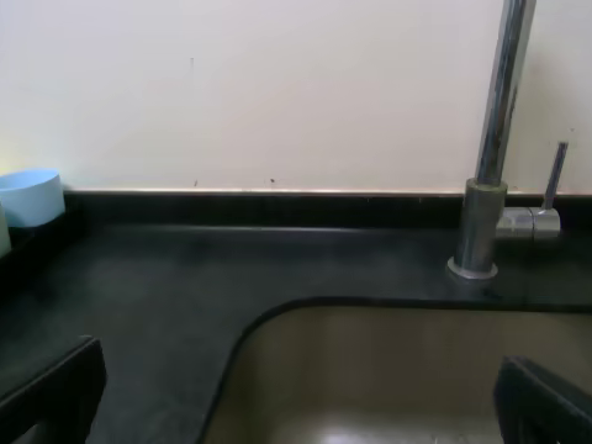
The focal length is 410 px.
Depth of point x=248, y=181 minus depth of point x=200, y=387, in inches?
9.1

between point x=51, y=281 and the faucet at x=498, y=136 which is further from camera
point x=51, y=281

Would you say point x=210, y=391 lies more than 6 inches from where the camera is? Answer yes or no.
Yes

